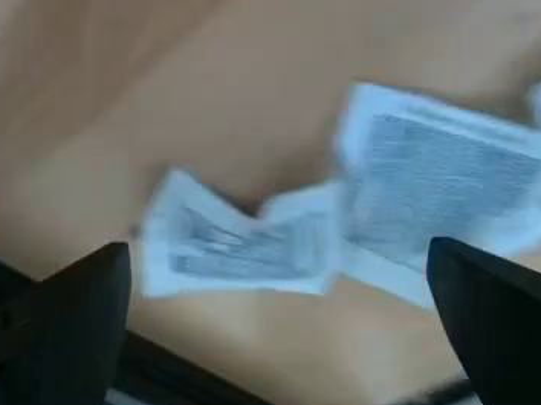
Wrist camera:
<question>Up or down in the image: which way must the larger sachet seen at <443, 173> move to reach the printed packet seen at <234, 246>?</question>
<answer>Down</answer>
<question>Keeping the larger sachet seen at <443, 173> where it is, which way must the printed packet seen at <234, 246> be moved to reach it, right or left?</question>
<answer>Right</answer>
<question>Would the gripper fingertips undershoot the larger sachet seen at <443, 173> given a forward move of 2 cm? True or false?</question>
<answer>False</answer>
